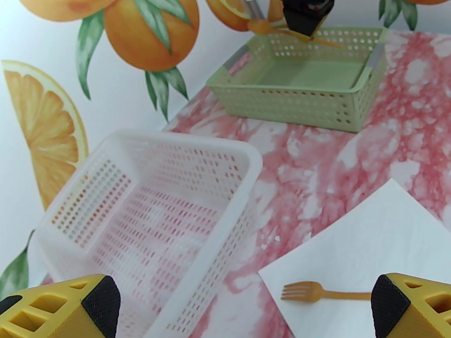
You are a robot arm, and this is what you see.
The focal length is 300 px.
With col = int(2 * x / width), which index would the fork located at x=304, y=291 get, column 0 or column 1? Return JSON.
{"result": "column 1"}

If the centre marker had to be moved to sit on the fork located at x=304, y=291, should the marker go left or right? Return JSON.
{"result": "right"}

